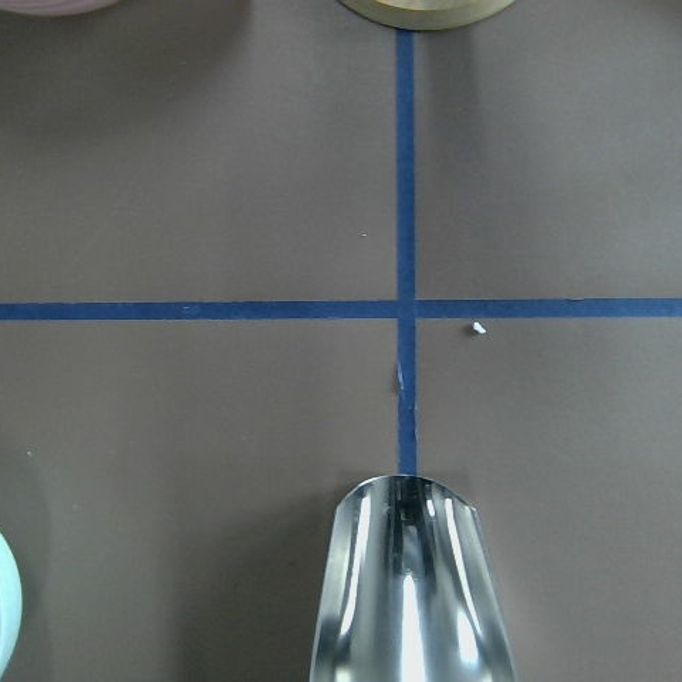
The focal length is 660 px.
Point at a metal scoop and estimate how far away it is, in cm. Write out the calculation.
Position in the image: (411, 614)
Opposite edges: (324, 578), (490, 578)
Size in the image = 490 − 324 = 166 px
Physical size ≈ 8.4 cm
Depth = focal length × physical size / size in the image = 660 × 8.4 / 166 = 33.4 cm
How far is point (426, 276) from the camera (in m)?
0.360
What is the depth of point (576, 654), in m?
0.338
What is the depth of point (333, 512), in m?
0.355
